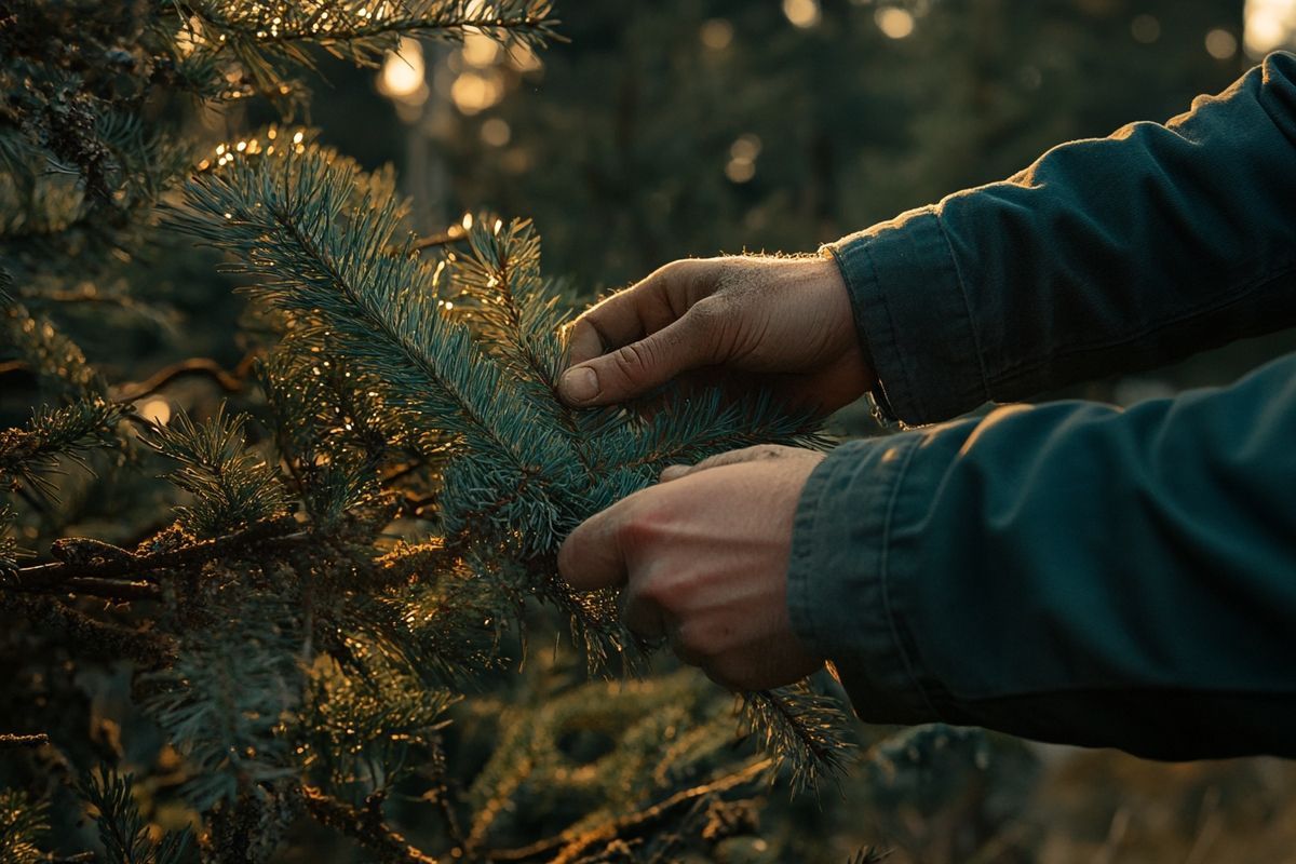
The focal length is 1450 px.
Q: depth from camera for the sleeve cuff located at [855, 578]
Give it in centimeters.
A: 59.8 centimetres
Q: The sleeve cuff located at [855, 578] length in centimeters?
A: 11.5 centimetres
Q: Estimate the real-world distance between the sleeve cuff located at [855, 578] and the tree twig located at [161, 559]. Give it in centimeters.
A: 31.0 centimetres
